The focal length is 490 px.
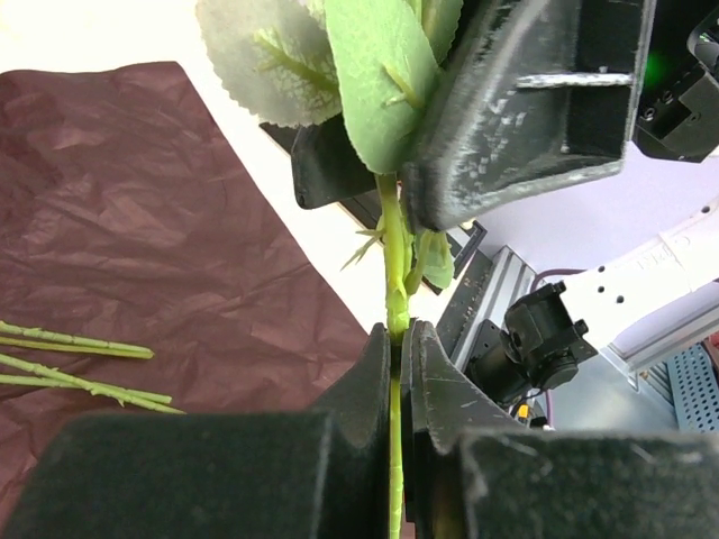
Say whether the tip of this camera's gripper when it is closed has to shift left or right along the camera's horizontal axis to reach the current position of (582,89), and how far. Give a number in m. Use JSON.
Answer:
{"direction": "right", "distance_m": 0.045}

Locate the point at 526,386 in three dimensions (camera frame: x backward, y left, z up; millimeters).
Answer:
(-502, -178, -125)

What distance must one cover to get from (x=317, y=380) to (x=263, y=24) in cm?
38.5

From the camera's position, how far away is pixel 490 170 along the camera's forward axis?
9.9 cm

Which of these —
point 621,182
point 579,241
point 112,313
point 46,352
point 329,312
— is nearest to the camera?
point 46,352

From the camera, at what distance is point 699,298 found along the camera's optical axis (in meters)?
0.665

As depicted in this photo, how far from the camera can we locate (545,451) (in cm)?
3.2

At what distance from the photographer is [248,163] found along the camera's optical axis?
1.878ft

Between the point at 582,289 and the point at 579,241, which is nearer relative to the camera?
the point at 582,289

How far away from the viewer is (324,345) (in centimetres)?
47.1

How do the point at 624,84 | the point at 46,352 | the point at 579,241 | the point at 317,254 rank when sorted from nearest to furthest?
the point at 624,84
the point at 46,352
the point at 317,254
the point at 579,241

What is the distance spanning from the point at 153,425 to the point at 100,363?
364mm

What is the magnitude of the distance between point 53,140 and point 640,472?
50.3 centimetres

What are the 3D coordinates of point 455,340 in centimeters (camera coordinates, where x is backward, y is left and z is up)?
(-58.8, -11.9, -8.7)

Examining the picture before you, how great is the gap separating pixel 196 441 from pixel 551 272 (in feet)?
2.710

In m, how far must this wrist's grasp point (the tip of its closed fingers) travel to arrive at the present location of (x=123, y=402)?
0.271

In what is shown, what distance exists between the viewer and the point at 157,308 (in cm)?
40.3

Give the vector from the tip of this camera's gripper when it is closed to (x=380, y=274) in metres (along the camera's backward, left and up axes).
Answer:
(-0.434, -0.012, 0.013)

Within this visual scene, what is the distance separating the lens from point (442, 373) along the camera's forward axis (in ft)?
0.328

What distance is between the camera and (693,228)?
15.69 inches

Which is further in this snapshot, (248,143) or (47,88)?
(248,143)

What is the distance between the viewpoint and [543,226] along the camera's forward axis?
2.491 feet

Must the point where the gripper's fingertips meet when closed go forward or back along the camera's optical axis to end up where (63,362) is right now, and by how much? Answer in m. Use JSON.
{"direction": "forward", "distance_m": 0.196}

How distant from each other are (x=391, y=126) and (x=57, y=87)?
462 millimetres

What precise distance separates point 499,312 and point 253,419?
67.0 centimetres

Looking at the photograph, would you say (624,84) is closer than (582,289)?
Yes

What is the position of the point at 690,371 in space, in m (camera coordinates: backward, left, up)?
(-0.806, -0.588, -0.181)
